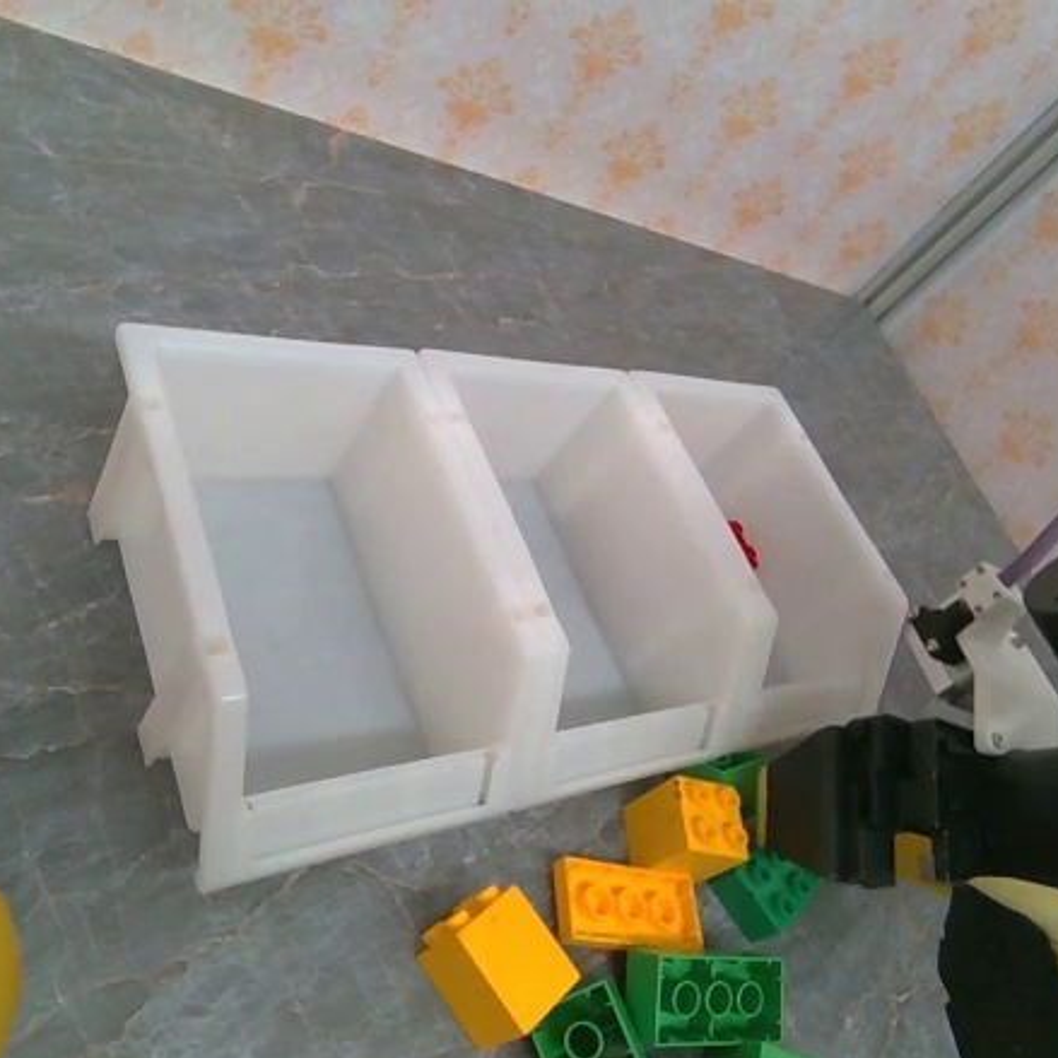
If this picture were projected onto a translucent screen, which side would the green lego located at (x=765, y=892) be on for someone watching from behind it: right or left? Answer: Left.
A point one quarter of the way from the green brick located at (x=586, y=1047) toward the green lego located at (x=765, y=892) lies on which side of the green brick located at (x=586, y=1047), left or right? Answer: Right.
